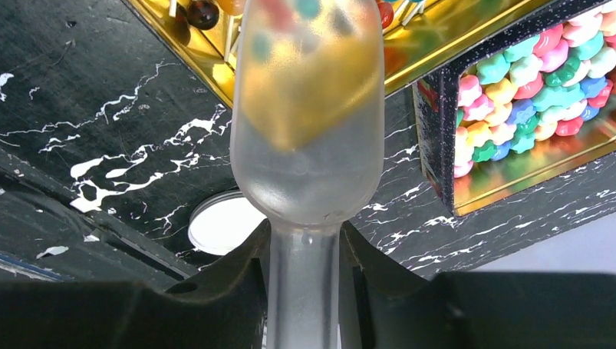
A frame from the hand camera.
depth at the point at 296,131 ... 11.6 cm
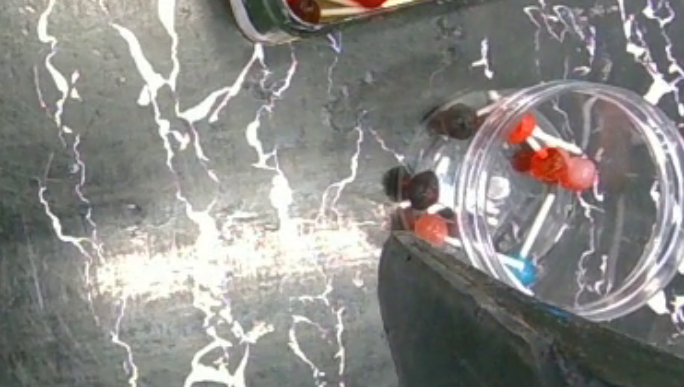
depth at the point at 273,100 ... 31.4 cm
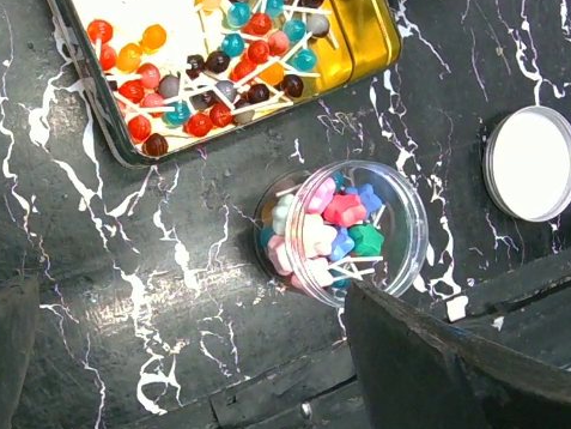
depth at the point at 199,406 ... 33.0 cm
